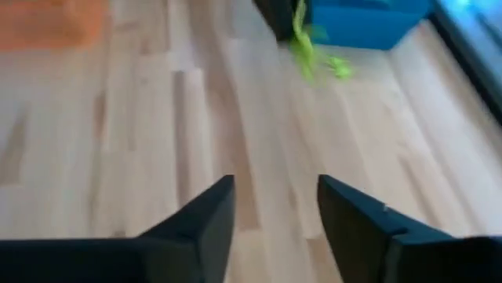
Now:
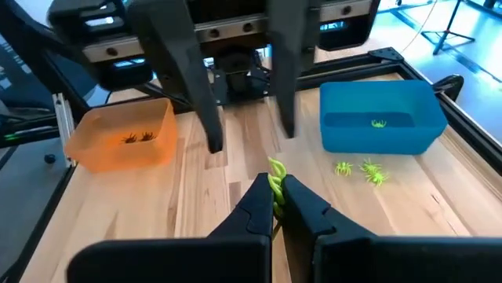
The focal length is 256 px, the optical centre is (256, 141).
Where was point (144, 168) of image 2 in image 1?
[60, 50]
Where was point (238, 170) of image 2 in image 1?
[184, 56]
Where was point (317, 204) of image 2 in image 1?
on the gripper
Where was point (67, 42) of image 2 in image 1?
moved
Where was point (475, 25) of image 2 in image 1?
out of view
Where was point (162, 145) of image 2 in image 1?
[79, 18]
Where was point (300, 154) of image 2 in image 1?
[258, 42]
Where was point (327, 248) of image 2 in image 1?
on the gripper
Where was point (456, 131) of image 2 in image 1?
[430, 27]
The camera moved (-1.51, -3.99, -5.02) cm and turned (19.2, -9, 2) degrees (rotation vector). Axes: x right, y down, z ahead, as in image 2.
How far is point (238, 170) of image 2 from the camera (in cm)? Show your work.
In image 1: (184, 56)
Lens distortion: small
Corrected for the turn = (184, 56) rotated by (-19.2, 9, -2) degrees = (227, 148)
Disparity in y = 148 - 170 = -22 px
Pixels from centre = 148 - 141 = 7 px
Depth = (focal length × move down - pixels from centre × move ahead) / disparity = (256 × (-3.99) - 7 × (-5.02)) / (-22) = (-1021.44 - (-35.14)) / (-22) = -986.3 / (-22) = 44.8 cm
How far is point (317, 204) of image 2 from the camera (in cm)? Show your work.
In image 1: it moves with the camera, so can't triangulate
Depth ≈ 7.6 cm
